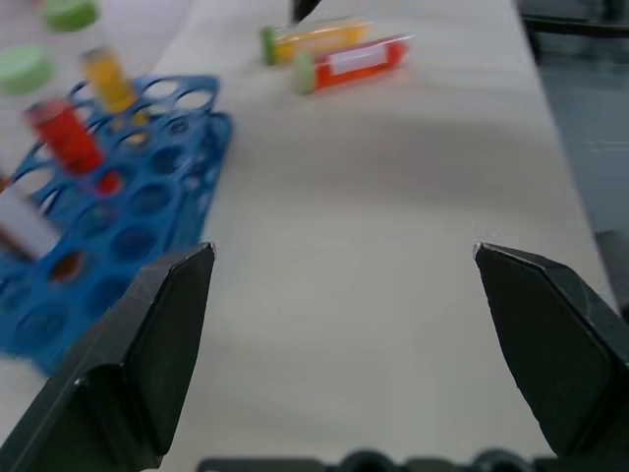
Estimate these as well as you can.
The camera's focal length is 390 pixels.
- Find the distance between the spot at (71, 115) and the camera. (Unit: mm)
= 236
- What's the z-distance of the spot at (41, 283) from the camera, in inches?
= 8.5
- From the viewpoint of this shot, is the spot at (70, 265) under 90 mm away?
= No.
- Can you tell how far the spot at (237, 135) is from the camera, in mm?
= 348
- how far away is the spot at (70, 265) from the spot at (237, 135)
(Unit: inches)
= 7.2
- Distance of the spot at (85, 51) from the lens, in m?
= 0.262
